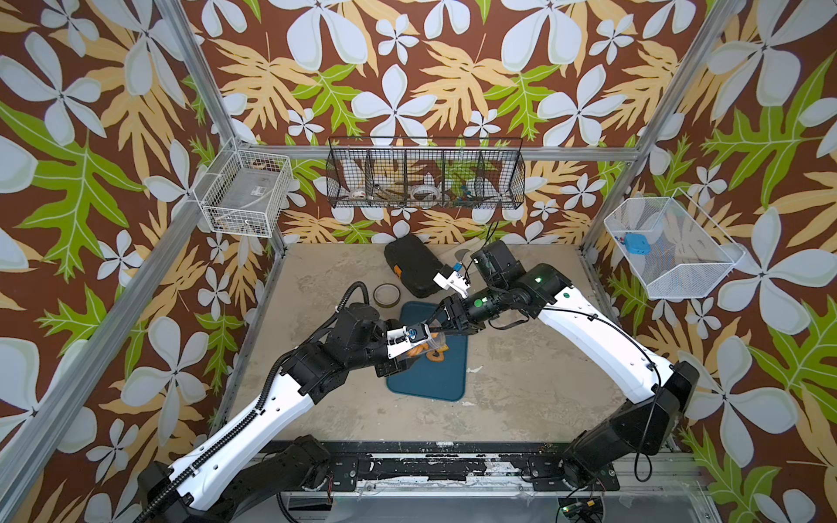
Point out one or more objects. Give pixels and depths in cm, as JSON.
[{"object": "black base rail", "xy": [345, 466], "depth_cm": 76.4}, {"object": "blue object in basket", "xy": [634, 243], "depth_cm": 87.7}]
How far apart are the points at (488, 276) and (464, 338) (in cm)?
42.6
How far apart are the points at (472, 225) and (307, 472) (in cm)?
91.2
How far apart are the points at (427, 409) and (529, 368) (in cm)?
32.7
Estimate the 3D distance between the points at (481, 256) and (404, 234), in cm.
68.8
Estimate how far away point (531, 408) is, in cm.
85.8
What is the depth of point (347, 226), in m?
1.21
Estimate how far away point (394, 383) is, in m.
0.89
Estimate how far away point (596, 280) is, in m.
1.20
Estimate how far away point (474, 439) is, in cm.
82.1
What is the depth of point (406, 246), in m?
1.16
